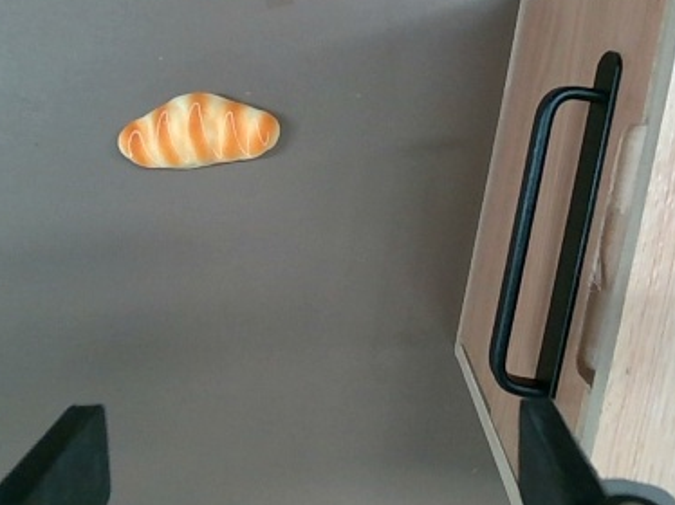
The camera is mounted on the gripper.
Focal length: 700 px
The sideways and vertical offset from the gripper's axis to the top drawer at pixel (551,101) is 111 millimetres right and 47 millimetres up.
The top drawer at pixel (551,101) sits 239 millimetres from the gripper's fingertips.
